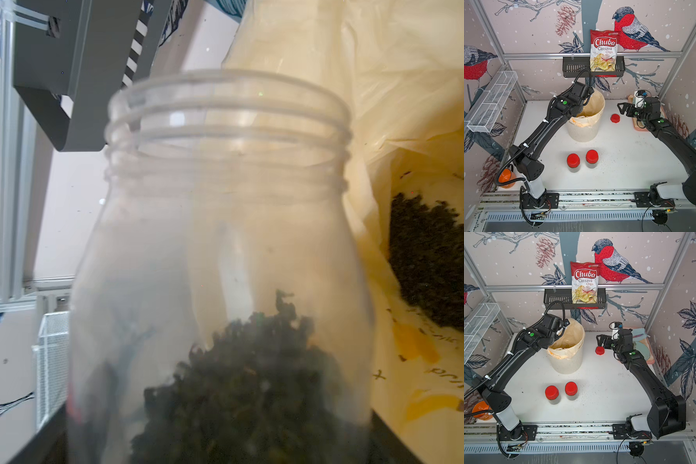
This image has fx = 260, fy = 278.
In the wrist-mounted camera's frame, is an up or a down shift needed to point at the yellowish liner at pixel <441, 115>?
Answer: up
To grab the yellowish liner at pixel <441, 115>, do I steer left or right?
Answer: right
Would the hand remain short of the yellowish liner at pixel <441, 115> following a 90 mm forward move along its axis?
Answer: Yes
